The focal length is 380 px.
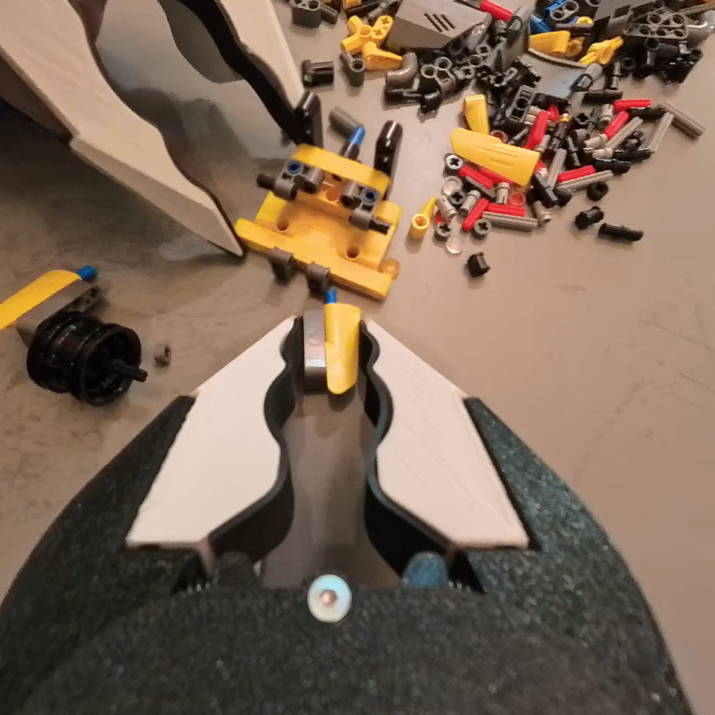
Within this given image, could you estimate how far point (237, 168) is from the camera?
17.2 centimetres

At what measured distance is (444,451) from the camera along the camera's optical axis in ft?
0.27

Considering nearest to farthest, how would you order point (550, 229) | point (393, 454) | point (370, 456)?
point (393, 454), point (370, 456), point (550, 229)

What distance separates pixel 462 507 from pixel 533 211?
149 millimetres

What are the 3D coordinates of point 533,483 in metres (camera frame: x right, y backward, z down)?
(0.034, -0.075, 0.024)

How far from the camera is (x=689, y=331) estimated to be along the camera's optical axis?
163 millimetres

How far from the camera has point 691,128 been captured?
0.597 feet

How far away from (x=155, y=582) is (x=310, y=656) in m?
0.03

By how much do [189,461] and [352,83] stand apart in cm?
19.1

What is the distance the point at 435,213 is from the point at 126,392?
15.1 cm

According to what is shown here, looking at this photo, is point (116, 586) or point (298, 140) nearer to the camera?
point (116, 586)

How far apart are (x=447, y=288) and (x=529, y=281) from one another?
0.04 m

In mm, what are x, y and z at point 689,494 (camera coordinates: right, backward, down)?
(124, -148, 51)

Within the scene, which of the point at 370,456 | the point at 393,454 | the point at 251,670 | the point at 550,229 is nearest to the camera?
the point at 251,670

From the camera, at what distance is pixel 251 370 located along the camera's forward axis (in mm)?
103

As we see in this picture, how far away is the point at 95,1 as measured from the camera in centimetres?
13.7

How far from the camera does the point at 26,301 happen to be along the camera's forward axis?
13.1 cm

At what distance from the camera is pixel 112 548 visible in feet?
0.20

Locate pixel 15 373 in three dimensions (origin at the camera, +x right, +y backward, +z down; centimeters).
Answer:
(-13.9, -14.5, 0.7)

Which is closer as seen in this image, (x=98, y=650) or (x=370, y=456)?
(x=98, y=650)

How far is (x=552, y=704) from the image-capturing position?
44 mm

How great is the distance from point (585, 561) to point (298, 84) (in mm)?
172
